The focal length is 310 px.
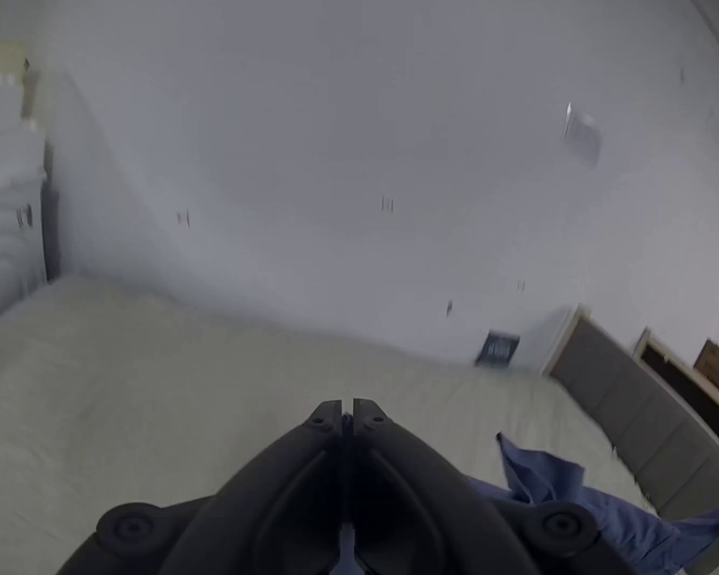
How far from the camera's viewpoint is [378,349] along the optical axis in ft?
3.451

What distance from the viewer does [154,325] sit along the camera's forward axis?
2.455ft

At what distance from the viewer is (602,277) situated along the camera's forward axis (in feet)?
3.541

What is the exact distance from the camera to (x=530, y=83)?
786 mm

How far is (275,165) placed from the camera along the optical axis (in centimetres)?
84.3

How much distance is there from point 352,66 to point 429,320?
87.6cm

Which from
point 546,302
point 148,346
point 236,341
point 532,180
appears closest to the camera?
point 148,346

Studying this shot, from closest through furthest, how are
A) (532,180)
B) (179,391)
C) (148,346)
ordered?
(179,391) → (148,346) → (532,180)

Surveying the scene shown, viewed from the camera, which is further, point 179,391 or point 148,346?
point 148,346

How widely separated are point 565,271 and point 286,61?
4.081ft

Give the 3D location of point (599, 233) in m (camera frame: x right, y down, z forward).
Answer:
(0.994, -0.213, 1.006)

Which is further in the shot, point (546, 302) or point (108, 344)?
point (546, 302)

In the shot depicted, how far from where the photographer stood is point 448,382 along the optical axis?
0.968m

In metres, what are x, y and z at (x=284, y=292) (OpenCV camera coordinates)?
(-0.249, 0.019, 0.993)

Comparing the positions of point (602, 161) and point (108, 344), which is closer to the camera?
point (108, 344)

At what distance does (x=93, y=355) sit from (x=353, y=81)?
102.3cm

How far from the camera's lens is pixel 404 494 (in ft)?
0.215

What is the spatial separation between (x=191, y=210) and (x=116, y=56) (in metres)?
0.662

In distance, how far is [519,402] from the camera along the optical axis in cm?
94.5

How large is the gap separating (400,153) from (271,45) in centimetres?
51.8

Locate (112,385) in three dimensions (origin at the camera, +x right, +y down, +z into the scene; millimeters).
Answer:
(-536, 223, 504)

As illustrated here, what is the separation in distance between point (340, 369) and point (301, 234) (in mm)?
426

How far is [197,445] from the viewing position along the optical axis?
0.485m
